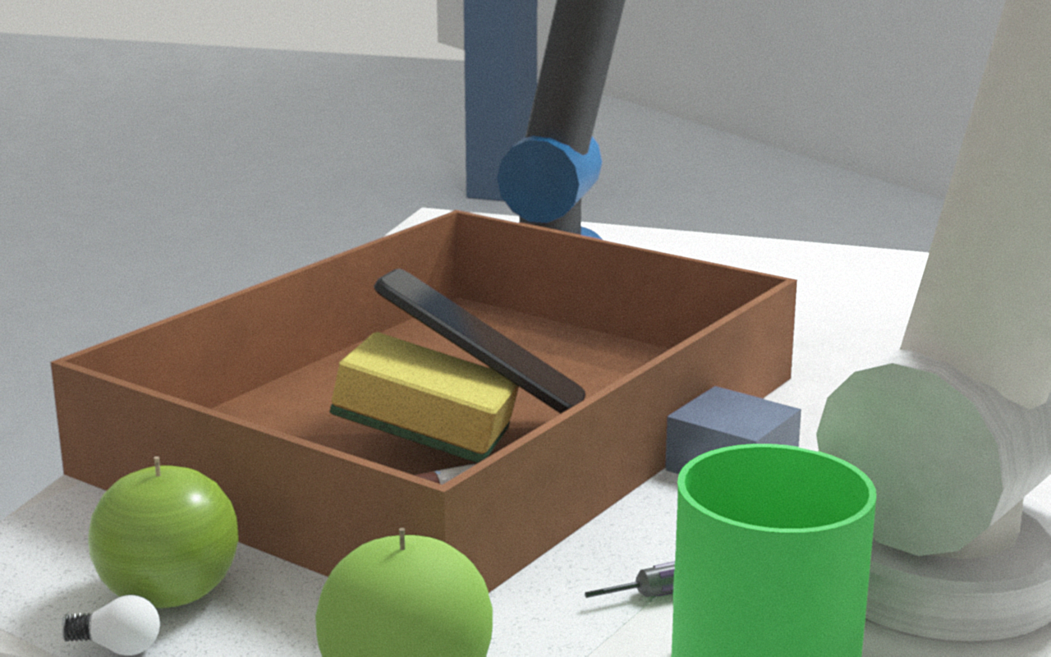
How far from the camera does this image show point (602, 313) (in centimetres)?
116.2

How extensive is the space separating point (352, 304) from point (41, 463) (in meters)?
1.440

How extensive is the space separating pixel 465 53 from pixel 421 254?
258.9 cm

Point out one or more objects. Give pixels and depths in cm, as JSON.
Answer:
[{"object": "phone", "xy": [479, 340], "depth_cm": 95.1}, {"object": "sponge", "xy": [424, 397], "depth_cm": 91.1}]

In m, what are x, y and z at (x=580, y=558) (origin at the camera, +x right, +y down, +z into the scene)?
(0.031, 0.128, 0.846)

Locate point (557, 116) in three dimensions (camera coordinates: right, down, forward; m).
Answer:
(0.025, -0.171, 1.227)

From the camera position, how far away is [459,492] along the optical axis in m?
0.768

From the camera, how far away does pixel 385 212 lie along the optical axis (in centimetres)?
372.1

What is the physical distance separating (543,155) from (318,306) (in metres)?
0.242

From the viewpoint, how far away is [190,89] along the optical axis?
16.676 ft

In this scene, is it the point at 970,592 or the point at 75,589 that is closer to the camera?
the point at 970,592

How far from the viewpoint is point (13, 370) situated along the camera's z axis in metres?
2.766

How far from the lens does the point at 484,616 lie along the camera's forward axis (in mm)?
698

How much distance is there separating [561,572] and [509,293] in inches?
16.24

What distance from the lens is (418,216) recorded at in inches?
57.96

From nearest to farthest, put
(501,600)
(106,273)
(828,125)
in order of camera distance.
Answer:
1. (501,600)
2. (106,273)
3. (828,125)

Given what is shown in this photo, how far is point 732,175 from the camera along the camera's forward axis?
4048mm

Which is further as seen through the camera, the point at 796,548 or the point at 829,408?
the point at 829,408
